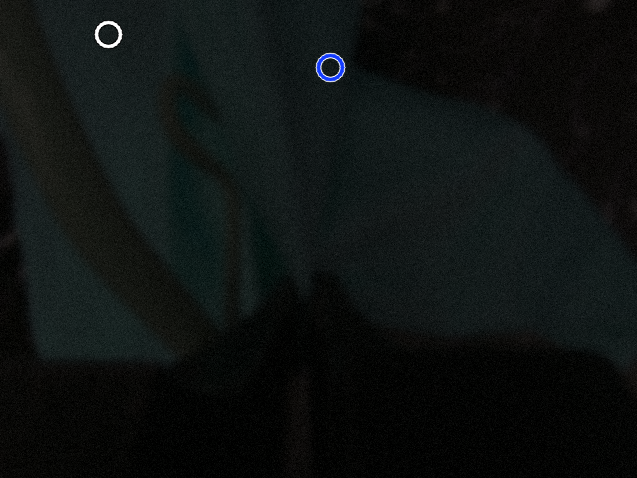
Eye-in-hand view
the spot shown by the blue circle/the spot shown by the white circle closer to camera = the spot shown by the blue circle
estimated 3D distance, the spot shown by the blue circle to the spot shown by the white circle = 0.259 m
